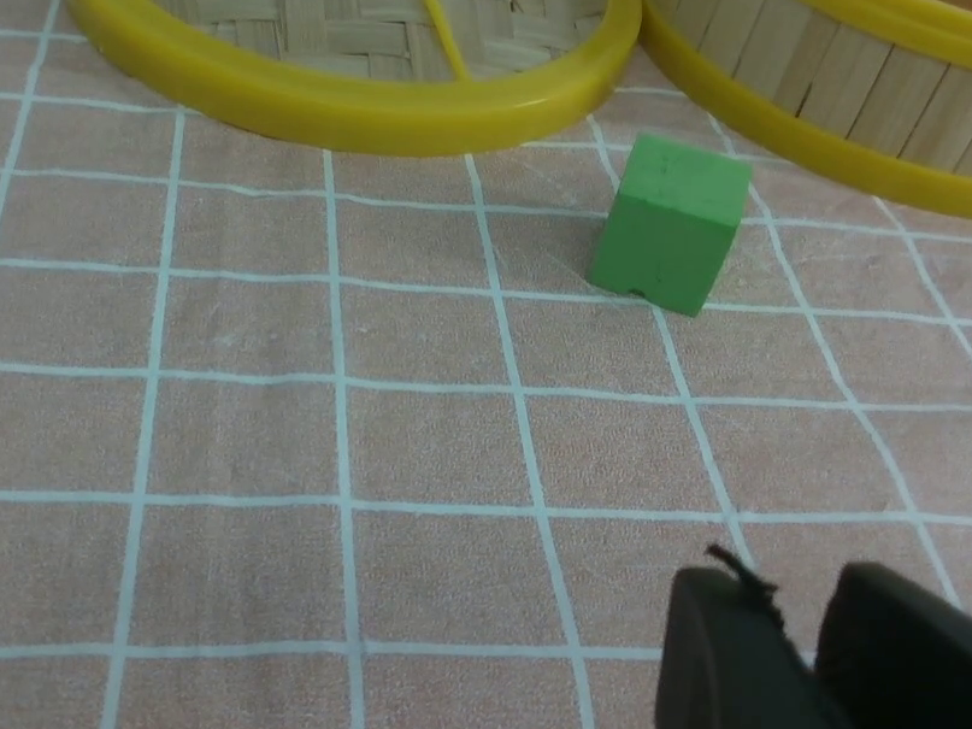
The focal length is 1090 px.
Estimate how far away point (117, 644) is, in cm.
21.6
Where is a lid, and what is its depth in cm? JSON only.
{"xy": [357, 119], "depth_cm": 33.7}
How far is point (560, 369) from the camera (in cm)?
29.2
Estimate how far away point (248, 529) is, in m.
0.240
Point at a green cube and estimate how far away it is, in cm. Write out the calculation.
Location: (669, 222)
Opposite edges: (643, 298), (699, 149)
Size in the image = √((699 - 643)² + (298 - 149)²) = 159 px
Physical size ≈ 4.6 cm
Depth = focal length · physical size / size in the image = 1090 · 4.6 / 159 = 31.5 cm
